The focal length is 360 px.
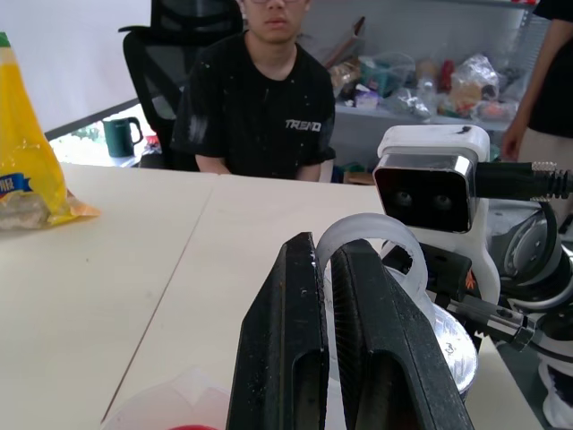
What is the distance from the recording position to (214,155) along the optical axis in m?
0.927

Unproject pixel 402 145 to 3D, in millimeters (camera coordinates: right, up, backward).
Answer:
(53, 33, -159)

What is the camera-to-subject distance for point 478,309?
154mm

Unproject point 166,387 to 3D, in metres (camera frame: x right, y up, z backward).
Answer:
(-0.072, -0.101, -0.208)

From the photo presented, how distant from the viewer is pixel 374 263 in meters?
0.077

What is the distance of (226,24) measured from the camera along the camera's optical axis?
3.700 ft

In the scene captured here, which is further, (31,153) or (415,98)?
(415,98)

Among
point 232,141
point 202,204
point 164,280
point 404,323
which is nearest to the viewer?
point 404,323

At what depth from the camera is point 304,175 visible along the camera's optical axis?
1009mm

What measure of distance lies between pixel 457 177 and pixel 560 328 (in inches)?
10.10

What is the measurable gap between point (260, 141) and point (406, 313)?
887 millimetres

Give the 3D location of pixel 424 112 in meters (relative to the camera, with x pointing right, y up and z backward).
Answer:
(0.564, 0.432, -1.421)

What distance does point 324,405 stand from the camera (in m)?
0.062

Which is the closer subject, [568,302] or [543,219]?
[543,219]

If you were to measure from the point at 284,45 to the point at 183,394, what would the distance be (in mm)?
817

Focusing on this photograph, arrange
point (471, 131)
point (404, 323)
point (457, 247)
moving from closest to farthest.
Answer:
point (404, 323) < point (471, 131) < point (457, 247)

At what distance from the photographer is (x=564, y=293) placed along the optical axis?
0.277 m

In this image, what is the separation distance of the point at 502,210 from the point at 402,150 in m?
0.135

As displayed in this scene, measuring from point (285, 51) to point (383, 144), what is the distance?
0.776 meters

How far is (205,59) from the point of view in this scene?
2.855ft

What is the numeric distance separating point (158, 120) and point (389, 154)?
3.522 feet

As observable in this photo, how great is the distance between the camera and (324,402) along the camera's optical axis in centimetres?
6.2

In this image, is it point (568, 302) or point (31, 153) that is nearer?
point (568, 302)
